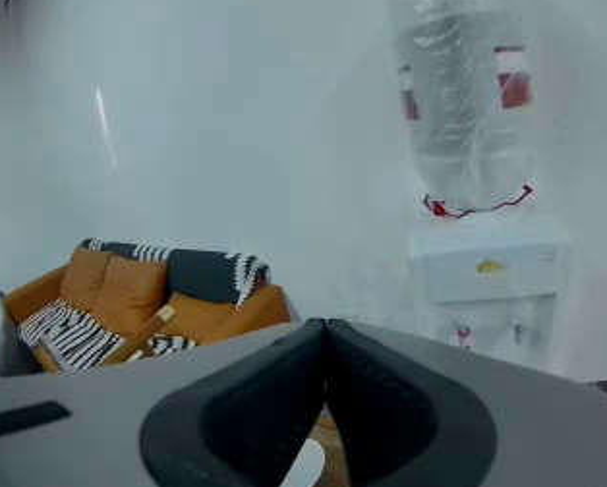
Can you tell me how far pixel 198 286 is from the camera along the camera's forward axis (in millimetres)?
1187

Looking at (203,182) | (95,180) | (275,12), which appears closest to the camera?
(275,12)

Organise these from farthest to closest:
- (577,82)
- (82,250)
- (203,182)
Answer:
(82,250) → (203,182) → (577,82)

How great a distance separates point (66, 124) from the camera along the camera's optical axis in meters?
1.412

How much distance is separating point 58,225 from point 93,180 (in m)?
0.913

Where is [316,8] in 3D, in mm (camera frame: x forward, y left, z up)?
(616, -25, 617)

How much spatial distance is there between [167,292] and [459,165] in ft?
4.146

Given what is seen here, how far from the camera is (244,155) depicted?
93.1 cm

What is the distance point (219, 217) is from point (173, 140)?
1.175ft

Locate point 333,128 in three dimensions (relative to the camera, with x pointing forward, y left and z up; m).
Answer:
(0.754, -0.081, 0.314)

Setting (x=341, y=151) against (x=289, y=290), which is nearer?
(x=341, y=151)

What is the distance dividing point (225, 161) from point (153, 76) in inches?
19.12

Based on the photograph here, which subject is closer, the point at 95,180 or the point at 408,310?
the point at 408,310

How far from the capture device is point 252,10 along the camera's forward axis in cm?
69.1

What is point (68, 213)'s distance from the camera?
179.2 centimetres

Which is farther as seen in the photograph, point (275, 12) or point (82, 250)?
point (82, 250)

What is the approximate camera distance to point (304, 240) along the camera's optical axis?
97.4cm

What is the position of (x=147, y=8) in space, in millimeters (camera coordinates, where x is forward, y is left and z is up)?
(850, 646, 887)

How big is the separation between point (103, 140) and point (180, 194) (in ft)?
2.023

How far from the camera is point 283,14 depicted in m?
0.660

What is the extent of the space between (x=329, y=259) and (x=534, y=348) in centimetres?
62.5

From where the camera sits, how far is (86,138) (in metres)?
1.359

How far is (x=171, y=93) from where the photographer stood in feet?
3.159
